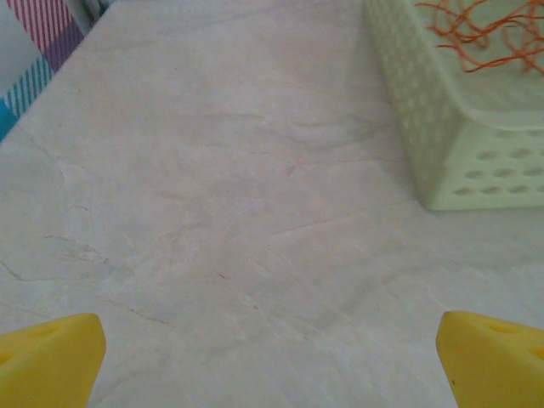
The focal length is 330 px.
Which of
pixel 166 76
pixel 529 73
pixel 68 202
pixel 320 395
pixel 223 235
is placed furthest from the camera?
pixel 166 76

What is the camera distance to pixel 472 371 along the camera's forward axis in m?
0.08

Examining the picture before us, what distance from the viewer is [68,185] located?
251 millimetres

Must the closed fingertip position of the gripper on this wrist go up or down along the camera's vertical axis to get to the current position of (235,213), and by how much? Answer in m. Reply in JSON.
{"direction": "up", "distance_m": 0.030}

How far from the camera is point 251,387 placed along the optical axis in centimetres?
16.1

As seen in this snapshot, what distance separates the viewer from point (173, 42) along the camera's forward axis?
1.171 ft

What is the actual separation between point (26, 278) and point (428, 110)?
258 mm

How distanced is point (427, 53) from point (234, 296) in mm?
164

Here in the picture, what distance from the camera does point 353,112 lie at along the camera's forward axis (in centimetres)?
26.3

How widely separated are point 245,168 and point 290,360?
132mm

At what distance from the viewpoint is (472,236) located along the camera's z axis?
0.19 meters

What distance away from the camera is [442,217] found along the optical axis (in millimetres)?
202

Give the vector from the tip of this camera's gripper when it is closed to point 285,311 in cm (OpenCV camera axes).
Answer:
(0.9, 2.2, 8.7)

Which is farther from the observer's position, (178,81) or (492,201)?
(178,81)

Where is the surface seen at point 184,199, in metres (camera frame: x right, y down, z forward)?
(-0.057, -0.004, 0.231)

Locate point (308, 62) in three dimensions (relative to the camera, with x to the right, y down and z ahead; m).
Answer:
(0.039, -0.133, 0.309)

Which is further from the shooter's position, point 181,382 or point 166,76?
point 166,76

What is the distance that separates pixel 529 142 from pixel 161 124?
0.25m

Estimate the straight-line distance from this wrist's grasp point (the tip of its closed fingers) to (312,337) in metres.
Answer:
0.09

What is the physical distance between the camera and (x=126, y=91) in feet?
1.03

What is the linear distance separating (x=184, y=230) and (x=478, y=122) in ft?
0.56

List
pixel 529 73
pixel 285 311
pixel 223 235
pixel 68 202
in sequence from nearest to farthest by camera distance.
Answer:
pixel 285 311 → pixel 223 235 → pixel 68 202 → pixel 529 73

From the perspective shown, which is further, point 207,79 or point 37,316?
point 207,79

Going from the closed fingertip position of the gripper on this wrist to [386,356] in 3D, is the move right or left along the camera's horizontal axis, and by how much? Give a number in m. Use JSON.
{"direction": "right", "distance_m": 0.057}

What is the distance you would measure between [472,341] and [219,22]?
0.39 meters

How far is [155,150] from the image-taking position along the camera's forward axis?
0.862 feet

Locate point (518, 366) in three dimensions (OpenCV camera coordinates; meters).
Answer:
(0.050, 0.032, 0.065)
